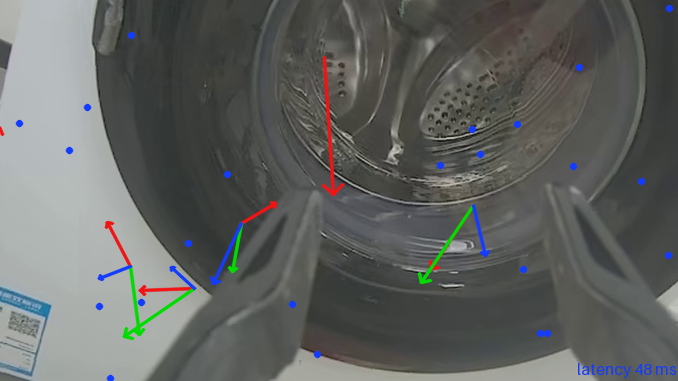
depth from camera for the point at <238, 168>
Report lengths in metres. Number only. 0.472
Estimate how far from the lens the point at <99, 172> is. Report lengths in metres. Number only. 0.497
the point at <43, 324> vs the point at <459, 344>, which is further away point at <43, 324>
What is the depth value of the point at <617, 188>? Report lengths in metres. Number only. 0.441
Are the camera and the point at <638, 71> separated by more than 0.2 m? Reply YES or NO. YES.
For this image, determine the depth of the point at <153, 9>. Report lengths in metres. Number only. 0.392
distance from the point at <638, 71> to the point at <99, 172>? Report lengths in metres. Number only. 0.439
